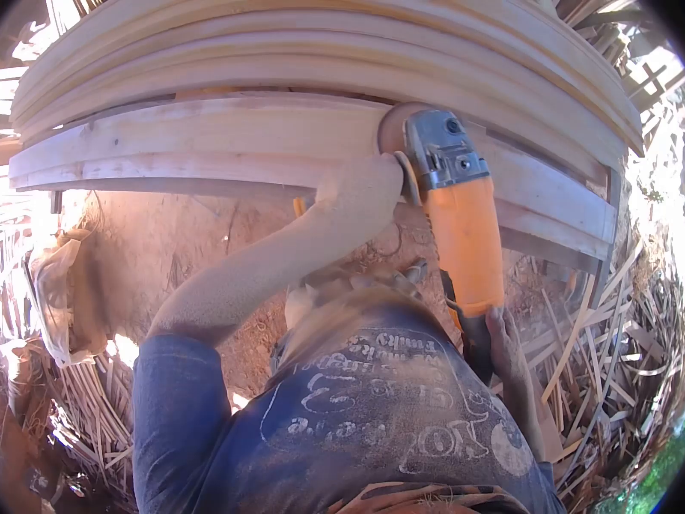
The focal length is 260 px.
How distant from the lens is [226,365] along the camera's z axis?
1.38 m

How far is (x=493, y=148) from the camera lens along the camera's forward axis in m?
0.38

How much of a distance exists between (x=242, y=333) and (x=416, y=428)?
4.478 ft

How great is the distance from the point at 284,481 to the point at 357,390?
0.10 meters

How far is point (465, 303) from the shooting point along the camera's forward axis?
0.30m

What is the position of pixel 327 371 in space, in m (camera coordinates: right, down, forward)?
(-0.013, 0.101, 0.218)

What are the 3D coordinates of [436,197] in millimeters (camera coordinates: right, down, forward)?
(105, -67, 275)

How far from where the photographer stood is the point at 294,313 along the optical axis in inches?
20.15

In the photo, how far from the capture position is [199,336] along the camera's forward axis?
0.23 meters

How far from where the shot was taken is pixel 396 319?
339mm

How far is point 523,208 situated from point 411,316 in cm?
29.6

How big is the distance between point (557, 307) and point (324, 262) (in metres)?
1.77

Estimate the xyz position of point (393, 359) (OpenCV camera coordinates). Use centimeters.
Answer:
(5.5, 10.8, 26.1)

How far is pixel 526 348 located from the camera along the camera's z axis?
1339 mm

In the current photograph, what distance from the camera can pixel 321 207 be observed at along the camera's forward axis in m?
0.25

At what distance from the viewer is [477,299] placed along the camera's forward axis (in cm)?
29.4
